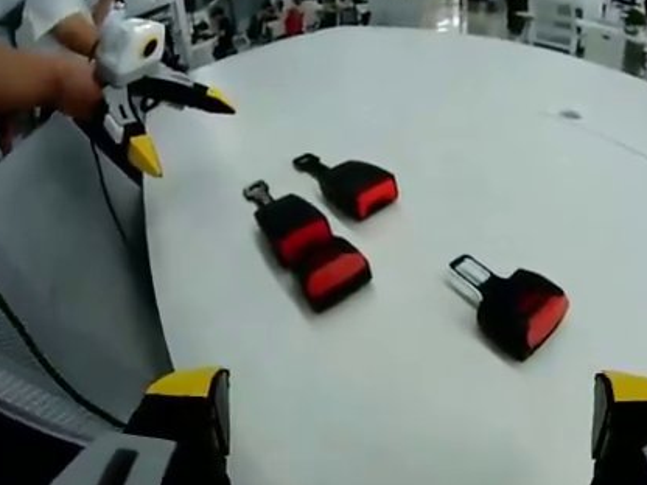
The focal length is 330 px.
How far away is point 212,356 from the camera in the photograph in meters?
0.24

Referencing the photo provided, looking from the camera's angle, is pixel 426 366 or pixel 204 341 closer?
pixel 426 366

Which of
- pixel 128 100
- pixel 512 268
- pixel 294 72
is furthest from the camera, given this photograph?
pixel 294 72

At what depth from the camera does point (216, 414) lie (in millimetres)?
91

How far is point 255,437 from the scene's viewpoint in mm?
185

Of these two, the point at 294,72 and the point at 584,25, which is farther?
the point at 584,25

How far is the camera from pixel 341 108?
550 mm

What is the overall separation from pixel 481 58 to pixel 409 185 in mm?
670

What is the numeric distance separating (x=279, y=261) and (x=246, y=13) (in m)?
6.15

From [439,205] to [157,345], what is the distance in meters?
0.30

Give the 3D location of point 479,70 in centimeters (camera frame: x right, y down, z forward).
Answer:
(34.8, -40.2, 62.9)

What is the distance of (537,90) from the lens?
502 mm

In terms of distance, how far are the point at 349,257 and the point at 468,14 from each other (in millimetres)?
5657

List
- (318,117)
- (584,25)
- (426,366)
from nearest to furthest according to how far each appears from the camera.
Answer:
(426,366) → (318,117) → (584,25)

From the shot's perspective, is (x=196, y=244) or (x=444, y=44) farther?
(x=444, y=44)

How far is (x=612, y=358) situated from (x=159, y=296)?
38.4 cm

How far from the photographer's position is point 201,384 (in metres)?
0.10

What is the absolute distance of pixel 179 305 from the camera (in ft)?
0.93

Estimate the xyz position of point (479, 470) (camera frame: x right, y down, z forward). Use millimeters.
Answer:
(77, 132, 138)

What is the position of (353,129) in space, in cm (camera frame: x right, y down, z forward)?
(4.1, -16.6, 46.8)

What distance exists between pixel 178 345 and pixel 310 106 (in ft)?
1.58

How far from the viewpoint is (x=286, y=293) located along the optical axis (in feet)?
0.88

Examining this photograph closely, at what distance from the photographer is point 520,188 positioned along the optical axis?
29.8cm
